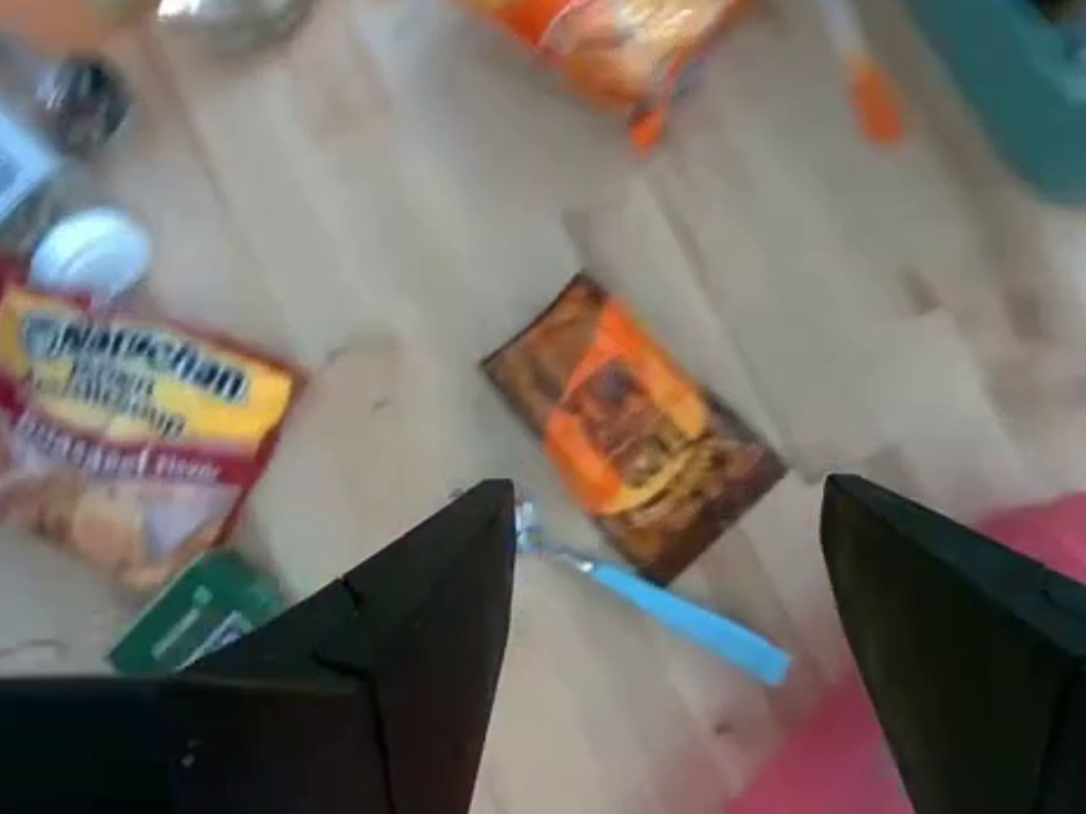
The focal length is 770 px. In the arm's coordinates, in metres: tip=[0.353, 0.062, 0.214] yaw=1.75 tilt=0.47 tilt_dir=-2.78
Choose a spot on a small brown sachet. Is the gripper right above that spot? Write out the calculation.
Small brown sachet: pixel (639, 430)
Going straight down, the gripper lands at: (683, 482)
Offset right in the image ≈ -0.018 m
Offset up in the image ≈ 0.022 m
Image right, in the arm's axes = (cos(yaw), sin(yaw)) = (cos(1.75), sin(1.75)) = (-0.178, 0.984)
Image up, in the arm's axes = (-sin(yaw), cos(yaw)) = (-0.984, -0.178)
Move = offset right · image right + offset up · image up = -0.018 · (-0.178, 0.984) + 0.022 · (-0.984, -0.178) = (-0.018, -0.022) m
Goal = tip + move = (0.353, 0.062) + (-0.018, -0.022) = (0.335, 0.040) m
Length of the move = √((-0.018)² + (-0.022)²) = 0.028 m
Lined up (within 0.02 m)? 0.028 ≥ 0.02, so no
